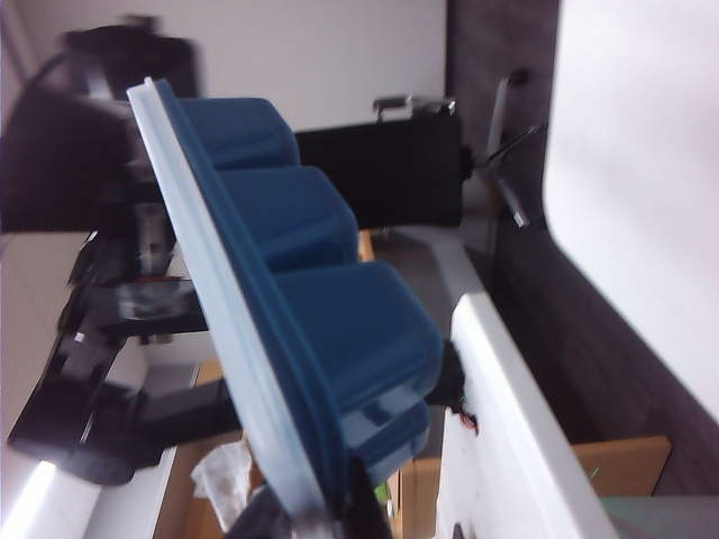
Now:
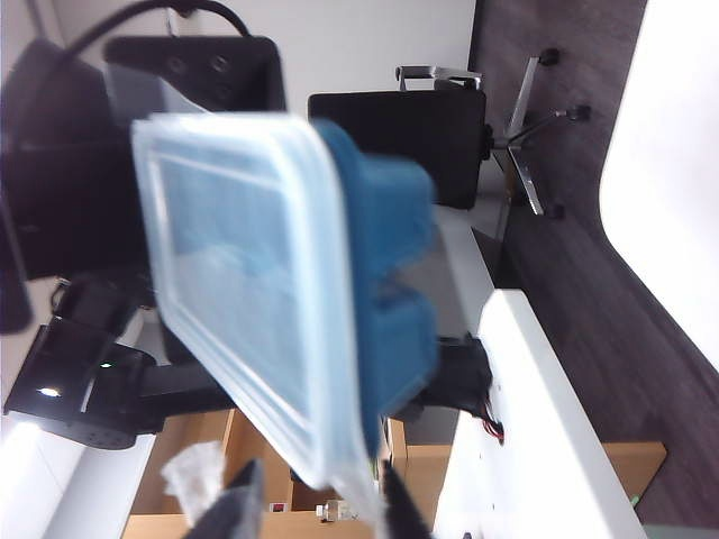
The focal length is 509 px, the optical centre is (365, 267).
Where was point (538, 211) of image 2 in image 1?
[523, 223]
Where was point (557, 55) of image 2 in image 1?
[526, 75]
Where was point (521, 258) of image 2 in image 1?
[514, 270]
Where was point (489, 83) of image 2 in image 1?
[464, 107]
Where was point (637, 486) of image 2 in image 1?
[647, 481]
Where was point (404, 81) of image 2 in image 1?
[381, 113]
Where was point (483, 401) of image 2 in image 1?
[459, 398]
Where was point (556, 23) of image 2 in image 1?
[520, 44]
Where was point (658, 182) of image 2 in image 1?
[581, 185]
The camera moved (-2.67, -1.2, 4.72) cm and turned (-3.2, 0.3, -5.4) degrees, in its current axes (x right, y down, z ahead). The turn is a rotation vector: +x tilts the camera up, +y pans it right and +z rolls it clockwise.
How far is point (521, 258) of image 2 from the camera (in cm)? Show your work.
Same point in image 1: (514, 270)
Lens distortion: small
Without the rotation = (514, 270) rotated by (3.2, -0.3, 5.4) degrees = (512, 255)
Shift in x = 512 - 521 = -9 px, too small to triangulate
Depth: about 212.7 cm
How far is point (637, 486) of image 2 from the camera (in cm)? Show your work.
Same point in image 1: (647, 481)
Lens distortion: small
Without the rotation = (647, 481) rotated by (3.2, -0.3, 5.4) degrees = (618, 472)
Shift in x = 618 - 637 = -19 px
Pixels from centre = 618 - 365 = 253 px
Depth = (focal length * move right - pixels from centre * move ahead) / shift = (509 * (-2.67) - 253 * 4.72) / (-19) = (-1359.03 - 1194.16) / (-19) = -2553.19 / (-19) = 134.4 cm
